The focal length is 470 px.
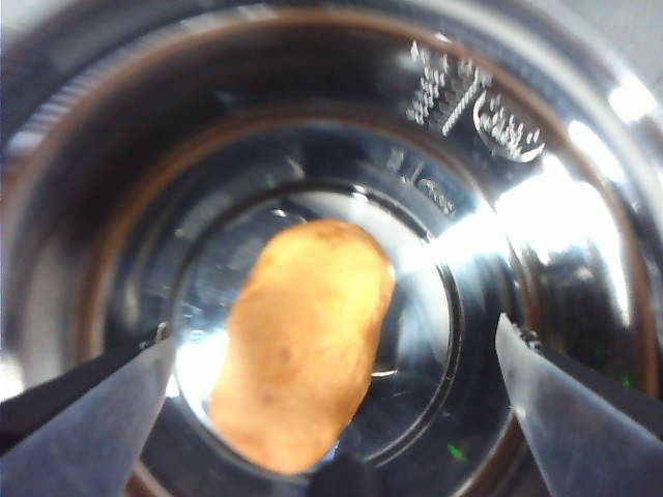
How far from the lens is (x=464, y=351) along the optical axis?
0.220 meters

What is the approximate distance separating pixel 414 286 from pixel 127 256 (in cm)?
13.5

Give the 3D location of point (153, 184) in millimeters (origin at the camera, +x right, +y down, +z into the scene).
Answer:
(-77, -26, 194)

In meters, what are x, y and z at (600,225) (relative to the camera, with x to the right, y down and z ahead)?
(0.090, -0.008, 0.162)

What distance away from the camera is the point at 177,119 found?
0.589 ft

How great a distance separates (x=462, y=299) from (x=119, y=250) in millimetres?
156

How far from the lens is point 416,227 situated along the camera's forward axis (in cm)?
23.8

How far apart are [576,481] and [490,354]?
112 millimetres

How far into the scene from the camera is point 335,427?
156 mm

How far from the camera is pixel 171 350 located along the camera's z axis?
0.125 meters

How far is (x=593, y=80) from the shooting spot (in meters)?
0.147

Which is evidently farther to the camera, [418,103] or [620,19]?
[620,19]

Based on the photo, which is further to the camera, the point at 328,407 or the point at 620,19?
the point at 620,19

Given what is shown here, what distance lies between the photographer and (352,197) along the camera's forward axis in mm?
239

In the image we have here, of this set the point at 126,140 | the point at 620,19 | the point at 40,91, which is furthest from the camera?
the point at 620,19

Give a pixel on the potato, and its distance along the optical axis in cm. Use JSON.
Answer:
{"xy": [305, 342], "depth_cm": 15.7}

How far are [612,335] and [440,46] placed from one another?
0.113 m

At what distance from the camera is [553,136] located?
16.6 centimetres
